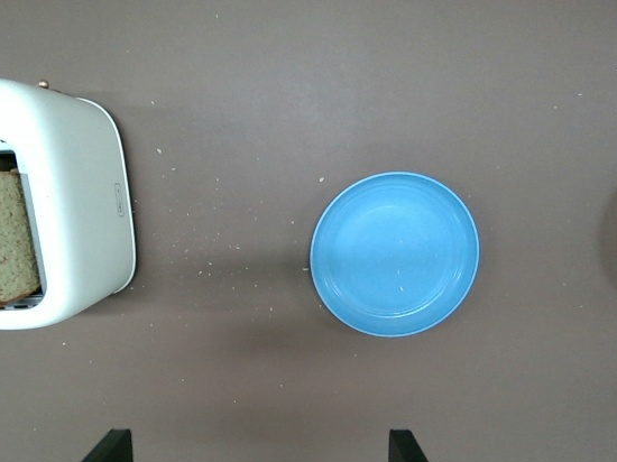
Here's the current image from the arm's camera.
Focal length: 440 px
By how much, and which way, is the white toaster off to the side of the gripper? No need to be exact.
I'd say 19 cm to the left.
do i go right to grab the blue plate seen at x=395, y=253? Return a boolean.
True
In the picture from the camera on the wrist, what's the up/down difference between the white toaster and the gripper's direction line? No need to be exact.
Approximately 10 cm up.
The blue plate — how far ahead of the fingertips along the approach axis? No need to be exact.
37 cm from the fingertips.
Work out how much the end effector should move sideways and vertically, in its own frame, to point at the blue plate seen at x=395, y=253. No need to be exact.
Shift 14 cm to the right and 5 cm up.
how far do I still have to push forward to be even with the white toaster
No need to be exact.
Estimated 25 cm.
